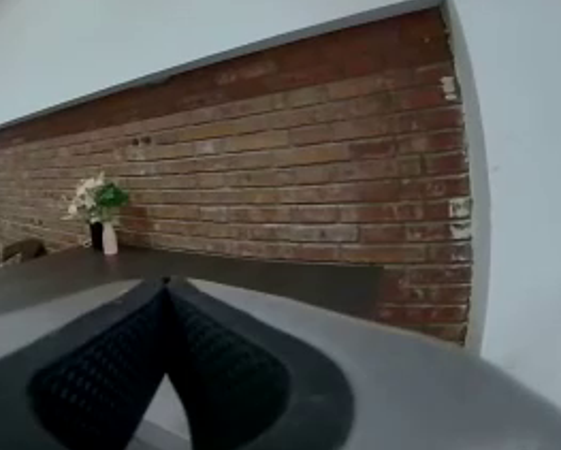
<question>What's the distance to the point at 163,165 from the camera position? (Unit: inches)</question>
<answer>Somewhere near 46.4 in.</answer>
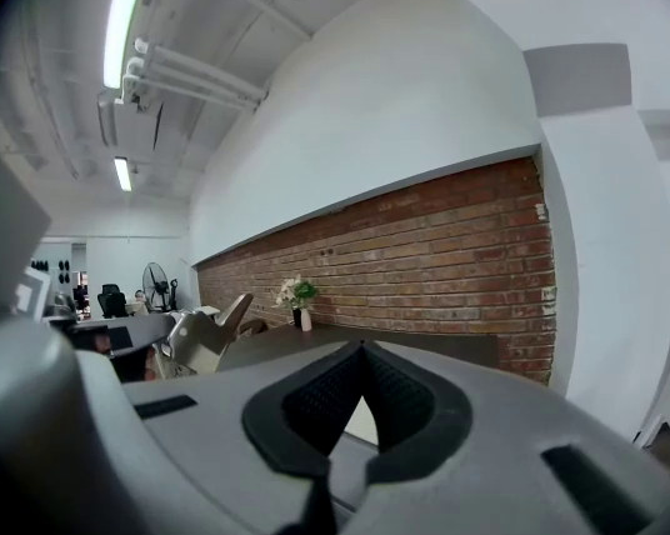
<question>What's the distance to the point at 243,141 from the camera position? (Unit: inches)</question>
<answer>Somewhere near 67.1 in.</answer>
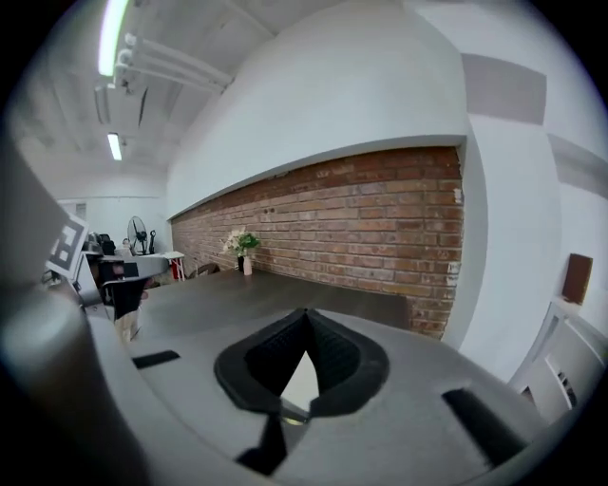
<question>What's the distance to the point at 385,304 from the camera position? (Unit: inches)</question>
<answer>Somewhere near 20.7 in.</answer>
